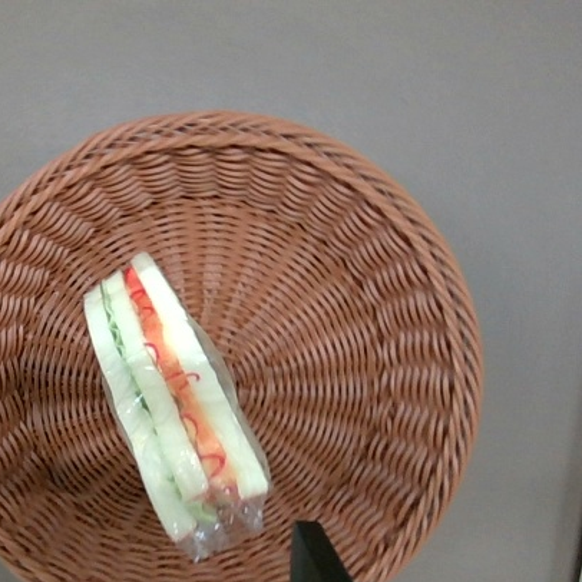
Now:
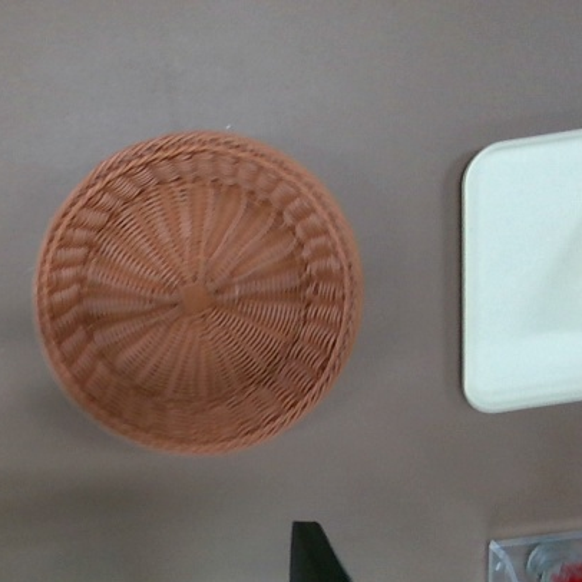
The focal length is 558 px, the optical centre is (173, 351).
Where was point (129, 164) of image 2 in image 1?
[145, 144]
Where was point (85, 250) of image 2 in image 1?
[44, 274]
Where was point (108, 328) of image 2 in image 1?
[54, 406]
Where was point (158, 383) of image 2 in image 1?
[116, 507]
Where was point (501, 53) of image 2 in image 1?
out of view
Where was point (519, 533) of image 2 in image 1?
out of view
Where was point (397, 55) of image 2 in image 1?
[575, 88]
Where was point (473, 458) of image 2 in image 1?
out of view
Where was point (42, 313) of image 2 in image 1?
out of view
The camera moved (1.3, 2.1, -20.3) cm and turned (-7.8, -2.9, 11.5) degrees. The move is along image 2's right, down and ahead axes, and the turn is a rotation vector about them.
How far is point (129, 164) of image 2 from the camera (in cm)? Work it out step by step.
In image 1: (145, 144)
Lens distortion: small
Corrected for the turn = (145, 144) rotated by (7.8, 2.9, -11.5) degrees = (121, 61)
Disparity in y = 61 - 164 = -103 px
Pixels from centre = 61 - 351 = -290 px
Depth = (focal length * move down - pixels from centre * move ahead) / disparity = (558 * 2.1 - (-290) * (-20.3)) / (-103) = (1171.8 - 5887) / (-103) = -4715.2 / (-103) = 45.8 cm
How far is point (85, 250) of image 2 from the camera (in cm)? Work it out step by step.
In image 1: (44, 274)
Lens distortion: small
Corrected for the turn = (44, 274) rotated by (7.8, 2.9, -11.5) degrees = (50, 222)
Disparity in x = 50 - 85 = -35 px
Pixels from centre = 50 - 173 = -123 px
Depth = (focal length * move right - pixels from centre * move ahead) / disparity = (558 * 1.3 - (-123) * (-20.3)) / (-35) = (725.4 - 2496.9) / (-35) = -1771.5 / (-35) = 50.6 cm
